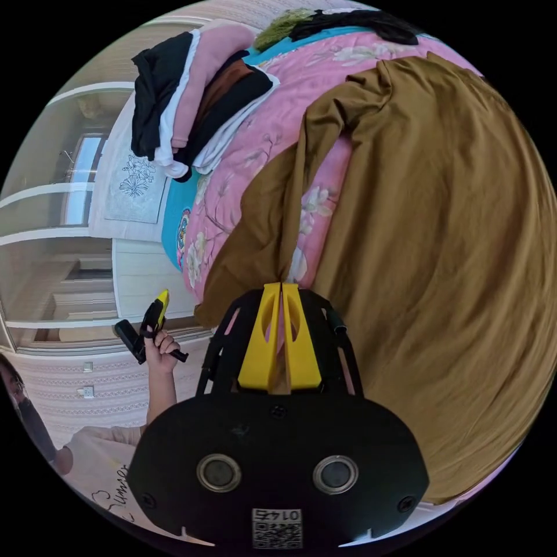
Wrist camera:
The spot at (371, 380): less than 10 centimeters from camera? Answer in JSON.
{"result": false}
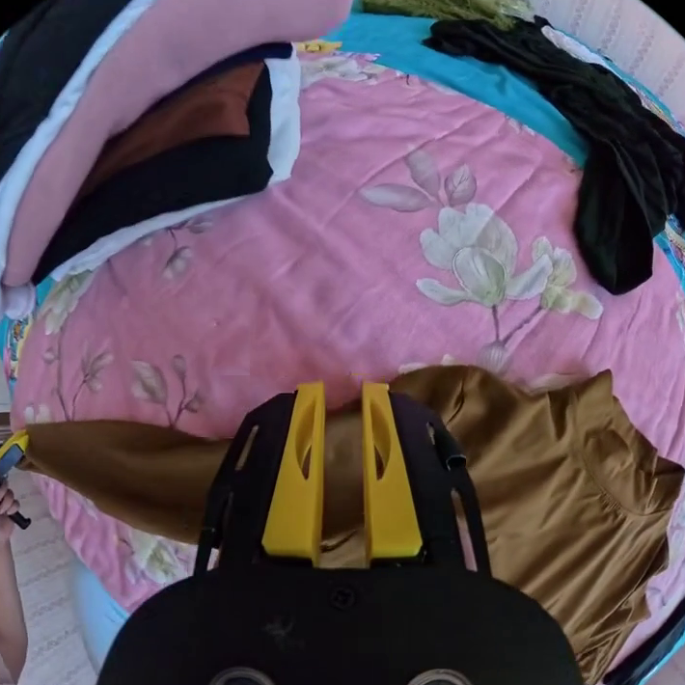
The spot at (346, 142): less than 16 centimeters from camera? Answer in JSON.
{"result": false}
